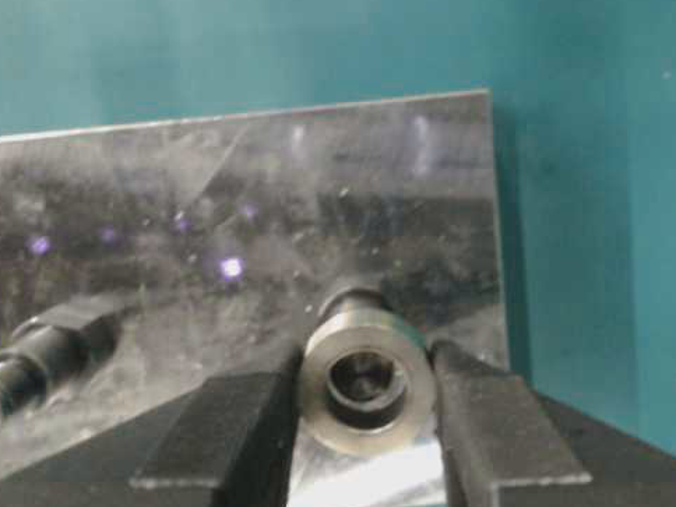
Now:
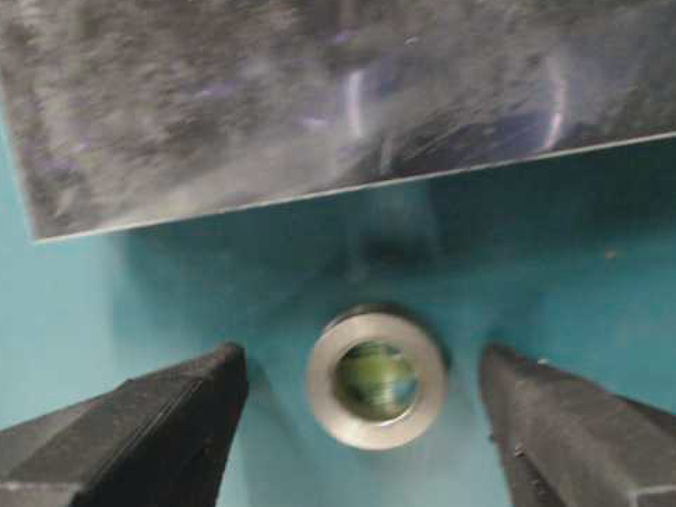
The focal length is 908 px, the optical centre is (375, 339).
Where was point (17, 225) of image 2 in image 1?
out of view
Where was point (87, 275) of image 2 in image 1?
out of view
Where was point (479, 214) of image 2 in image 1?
out of view
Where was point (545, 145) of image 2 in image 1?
out of view
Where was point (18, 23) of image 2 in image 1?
out of view
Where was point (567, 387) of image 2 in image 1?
on the gripper
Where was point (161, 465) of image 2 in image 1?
on the gripper
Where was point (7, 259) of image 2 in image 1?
out of view
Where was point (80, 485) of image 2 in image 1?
on the gripper
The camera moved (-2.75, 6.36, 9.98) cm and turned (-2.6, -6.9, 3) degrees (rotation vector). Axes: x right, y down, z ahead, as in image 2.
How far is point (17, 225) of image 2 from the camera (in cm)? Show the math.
In image 1: out of view, so can't triangulate
Estimated depth: about 16.8 cm
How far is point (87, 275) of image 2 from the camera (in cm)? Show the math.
In image 1: out of view, so can't triangulate
Estimated depth: about 16.9 cm
